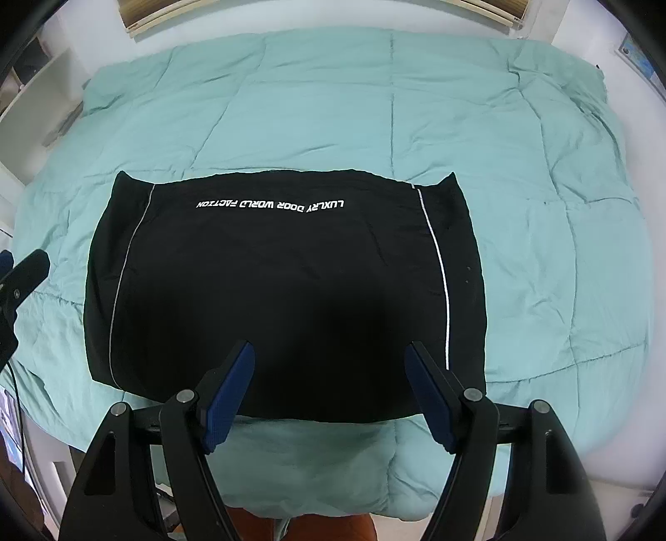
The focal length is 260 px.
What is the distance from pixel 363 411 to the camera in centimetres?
22.2

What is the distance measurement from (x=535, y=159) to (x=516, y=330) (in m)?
0.341

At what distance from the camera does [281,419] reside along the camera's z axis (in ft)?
0.777

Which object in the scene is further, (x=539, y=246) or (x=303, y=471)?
(x=539, y=246)

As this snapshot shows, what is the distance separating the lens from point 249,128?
1.220 ft

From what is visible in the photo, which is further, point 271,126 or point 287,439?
point 271,126

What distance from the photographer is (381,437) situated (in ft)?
0.789

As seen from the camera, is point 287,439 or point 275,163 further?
point 275,163

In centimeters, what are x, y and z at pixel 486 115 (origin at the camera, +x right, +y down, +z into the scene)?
(33.8, -35.4, 40.3)

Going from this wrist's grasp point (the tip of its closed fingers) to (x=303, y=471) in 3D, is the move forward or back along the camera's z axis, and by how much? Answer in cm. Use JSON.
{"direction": "forward", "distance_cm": 8.7}

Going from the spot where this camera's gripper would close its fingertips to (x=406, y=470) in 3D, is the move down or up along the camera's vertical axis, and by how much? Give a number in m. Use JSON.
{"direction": "down", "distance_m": 0.195}

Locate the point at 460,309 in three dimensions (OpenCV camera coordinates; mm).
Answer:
(133, 34, 241)

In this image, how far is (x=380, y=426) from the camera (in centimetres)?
24.5

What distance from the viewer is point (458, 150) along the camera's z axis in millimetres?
371

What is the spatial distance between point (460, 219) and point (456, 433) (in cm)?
26.0

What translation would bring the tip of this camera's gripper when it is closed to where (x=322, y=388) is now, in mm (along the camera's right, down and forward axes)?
(-10, 67, 96)

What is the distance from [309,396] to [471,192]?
1.203 ft

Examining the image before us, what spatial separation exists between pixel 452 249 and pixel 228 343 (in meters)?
0.252

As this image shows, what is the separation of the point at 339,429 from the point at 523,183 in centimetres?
47.2

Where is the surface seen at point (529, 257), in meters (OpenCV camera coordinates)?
(0.310, -0.031, 0.315)

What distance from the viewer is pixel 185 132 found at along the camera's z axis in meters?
0.385

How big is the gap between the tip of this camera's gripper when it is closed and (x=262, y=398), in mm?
140

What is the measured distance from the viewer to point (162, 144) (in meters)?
0.378

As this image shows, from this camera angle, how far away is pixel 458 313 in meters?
0.241

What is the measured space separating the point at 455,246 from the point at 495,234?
129 mm
